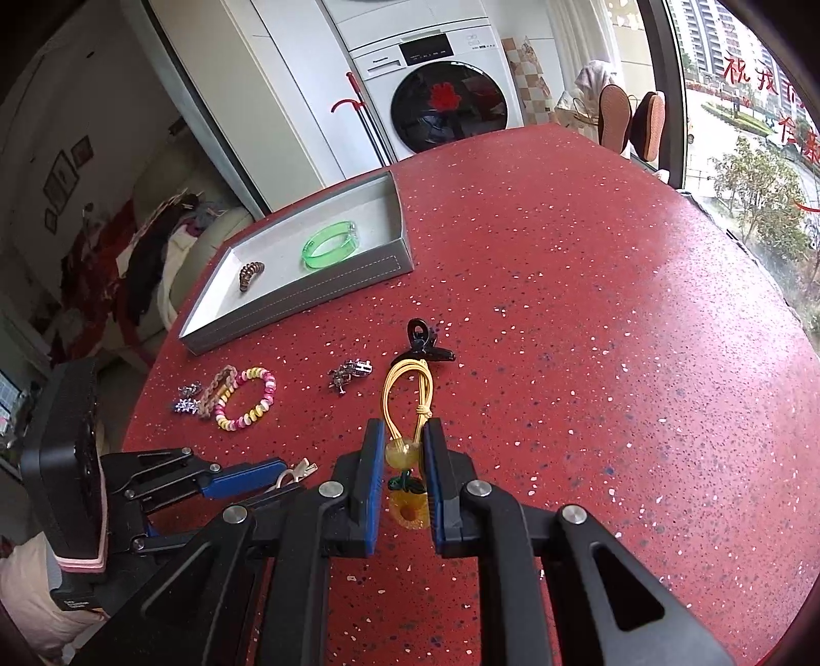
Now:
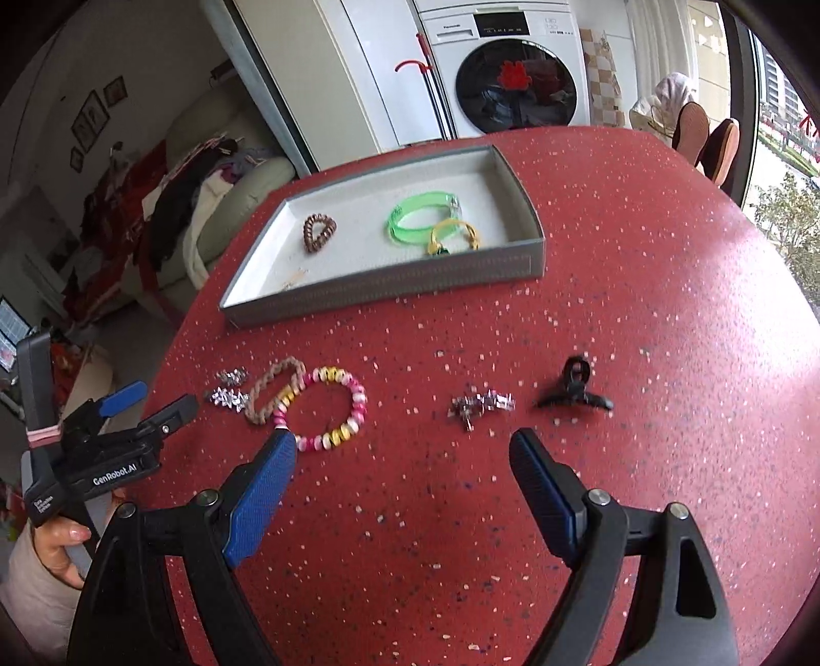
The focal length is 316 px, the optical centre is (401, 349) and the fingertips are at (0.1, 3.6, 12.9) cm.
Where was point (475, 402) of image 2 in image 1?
[343, 372]
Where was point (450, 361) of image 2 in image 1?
[334, 347]
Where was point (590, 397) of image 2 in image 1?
[431, 351]
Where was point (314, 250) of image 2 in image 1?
[247, 287]
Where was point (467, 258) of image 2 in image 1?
[343, 267]
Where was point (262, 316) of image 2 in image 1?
[211, 341]
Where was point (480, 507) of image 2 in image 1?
[348, 451]
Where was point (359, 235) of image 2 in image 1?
[282, 268]
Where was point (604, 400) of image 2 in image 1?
[448, 353]
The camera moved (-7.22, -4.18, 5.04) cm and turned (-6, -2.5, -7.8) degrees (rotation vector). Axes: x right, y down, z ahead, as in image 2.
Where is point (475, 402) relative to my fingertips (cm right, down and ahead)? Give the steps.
In image 1: (343, 372)
Lens distortion: small
Without the rotation = (343, 372) rotated by (6, 2.5, 7.8) degrees = (357, 332)
Shift in x = 357 - 475 = -118 px
Pixels from centre = 357 - 401 = -44 px
Depth = (focal length * move right - pixels from centre * move ahead) / shift = (316 * (-7.22) - (-44) * 5.04) / (-118) = (-2281.52 - (-221.76)) / (-118) = -2059.76 / (-118) = 17.5 cm
Right of the camera = (x - centre x) * depth / focal length = (475 - 401) * 17.5 / 316 = 4.1 cm
Down from the camera = (y - centre y) * depth / focal length = (402 - 349) * 17.5 / 316 = 2.9 cm
Offset = (right, down, depth) - fingertips = (4.1, 2.9, 17.5) - (0.1, 3.6, 12.9) = (4.0, -0.7, 4.6) cm
Between the fingers? no
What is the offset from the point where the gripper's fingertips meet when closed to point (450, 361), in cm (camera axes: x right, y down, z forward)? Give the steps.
In image 1: (334, 347)
Lens distortion: small
Without the rotation = (334, 347) rotated by (6, 2.5, 7.8) degrees = (351, 306)
Shift in x = 351 - 450 = -99 px
Pixels from centre = 351 - 401 = -50 px
Depth = (focal length * move right - pixels from centre * move ahead) / shift = (316 * (-7.22) - (-50) * 5.04) / (-99) = (-2281.52 - (-252)) / (-99) = -2029.52 / (-99) = 20.5 cm
Right of the camera = (x - centre x) * depth / focal length = (450 - 401) * 20.5 / 316 = 3.2 cm
Down from the camera = (y - centre y) * depth / focal length = (361 - 349) * 20.5 / 316 = 0.8 cm
Offset = (right, down, depth) - fingertips = (3.2, 0.8, 20.5) - (0.1, 3.6, 12.9) = (3.1, -2.8, 7.6) cm
Between the fingers? no
